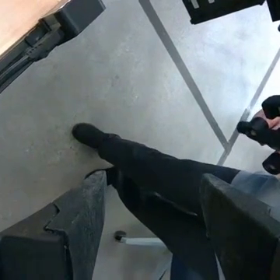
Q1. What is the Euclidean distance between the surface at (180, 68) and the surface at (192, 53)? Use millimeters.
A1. 168 mm.

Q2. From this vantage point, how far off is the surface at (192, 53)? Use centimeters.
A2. 171.8 cm.

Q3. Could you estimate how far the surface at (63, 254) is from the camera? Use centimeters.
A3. 6.0 cm.

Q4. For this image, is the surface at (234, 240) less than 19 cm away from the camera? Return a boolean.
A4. True

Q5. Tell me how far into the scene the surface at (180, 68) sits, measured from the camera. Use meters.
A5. 1.654 m.

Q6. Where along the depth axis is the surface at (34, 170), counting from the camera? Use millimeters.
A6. 1105 mm.

